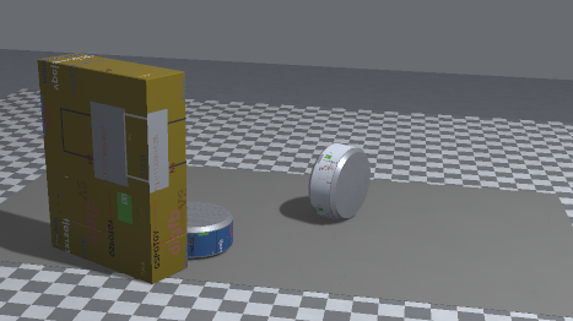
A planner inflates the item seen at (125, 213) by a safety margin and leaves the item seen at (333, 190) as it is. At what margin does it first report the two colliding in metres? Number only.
0.178
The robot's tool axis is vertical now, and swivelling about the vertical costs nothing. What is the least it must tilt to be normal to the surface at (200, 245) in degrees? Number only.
90
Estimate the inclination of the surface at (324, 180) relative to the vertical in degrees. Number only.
17
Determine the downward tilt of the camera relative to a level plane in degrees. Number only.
17
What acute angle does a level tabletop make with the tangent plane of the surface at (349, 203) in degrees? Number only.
90
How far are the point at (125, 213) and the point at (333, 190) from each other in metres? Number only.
0.244
